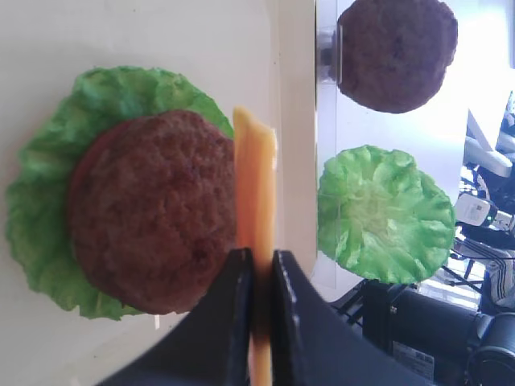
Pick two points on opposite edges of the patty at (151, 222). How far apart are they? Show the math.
True size ≈ 8.5 cm
Endpoints: (148, 117), (154, 313)
Size in the image = √((154 − 148)² + (313 − 117)²) = 196 px
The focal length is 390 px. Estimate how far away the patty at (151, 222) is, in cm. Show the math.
Distance = focal length × true size / size in the image = 390 × 8.5 / 196 = 16.9 cm
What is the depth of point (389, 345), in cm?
48.2
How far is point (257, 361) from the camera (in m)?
0.114
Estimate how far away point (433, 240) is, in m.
0.299
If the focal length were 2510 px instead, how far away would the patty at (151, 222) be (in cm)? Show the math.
Distance = focal length × true size / size in the image = 2510 × 8.5 / 196 = 108.9 cm
